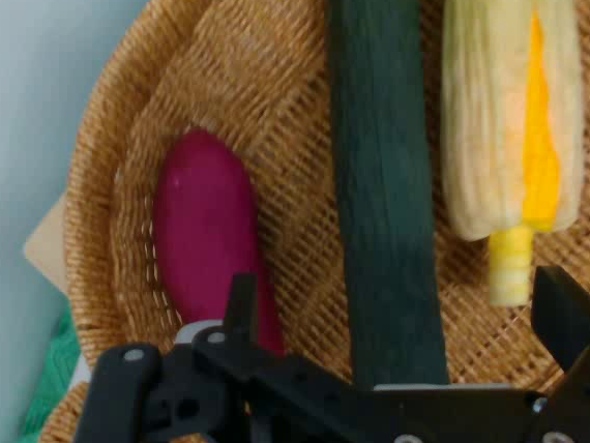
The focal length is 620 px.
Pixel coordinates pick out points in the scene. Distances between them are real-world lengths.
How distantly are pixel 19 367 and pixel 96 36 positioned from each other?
0.189 meters

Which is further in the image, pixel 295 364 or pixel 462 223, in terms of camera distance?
pixel 462 223

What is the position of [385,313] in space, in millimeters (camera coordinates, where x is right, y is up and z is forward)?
(35, -35, 240)

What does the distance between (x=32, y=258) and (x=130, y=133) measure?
0.098 meters

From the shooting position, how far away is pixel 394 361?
236 millimetres

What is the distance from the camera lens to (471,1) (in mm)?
248

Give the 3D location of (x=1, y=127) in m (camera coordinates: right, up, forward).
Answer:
(-0.154, 0.049, 0.331)

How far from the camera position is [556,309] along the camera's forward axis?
16.7 centimetres

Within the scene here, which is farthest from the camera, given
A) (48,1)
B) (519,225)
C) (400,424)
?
(48,1)

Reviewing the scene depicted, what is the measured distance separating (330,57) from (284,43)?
0.027m

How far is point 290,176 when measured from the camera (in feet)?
0.984

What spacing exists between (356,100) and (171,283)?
0.110 meters

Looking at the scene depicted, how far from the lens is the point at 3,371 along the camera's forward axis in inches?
13.84

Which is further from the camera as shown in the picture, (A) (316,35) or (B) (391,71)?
(A) (316,35)

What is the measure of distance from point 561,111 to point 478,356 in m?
0.113

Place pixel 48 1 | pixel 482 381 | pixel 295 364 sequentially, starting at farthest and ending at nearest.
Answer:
pixel 48 1
pixel 482 381
pixel 295 364

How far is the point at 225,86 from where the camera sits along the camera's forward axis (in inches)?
11.24

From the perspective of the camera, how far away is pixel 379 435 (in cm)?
9.7

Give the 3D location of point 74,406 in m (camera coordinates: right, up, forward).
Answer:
(-0.079, -0.066, 0.226)

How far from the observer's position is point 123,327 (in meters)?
0.260

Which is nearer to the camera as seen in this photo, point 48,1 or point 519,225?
point 519,225

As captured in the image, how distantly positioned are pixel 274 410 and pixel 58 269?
0.770ft

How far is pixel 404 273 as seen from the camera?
0.243 meters
